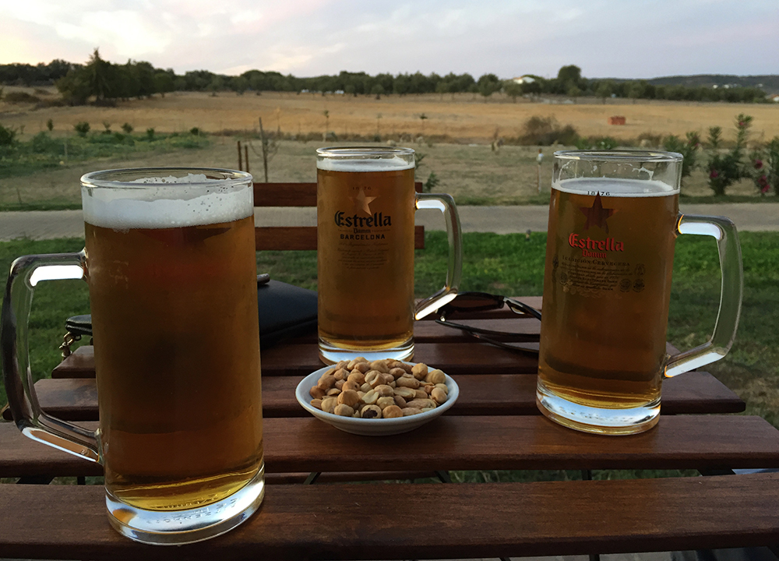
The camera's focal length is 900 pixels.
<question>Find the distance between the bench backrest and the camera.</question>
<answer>About 128.1 cm</answer>
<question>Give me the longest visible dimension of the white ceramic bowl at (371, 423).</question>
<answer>About 8.9 cm</answer>
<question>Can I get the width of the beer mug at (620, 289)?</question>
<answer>About 11.5 cm</answer>
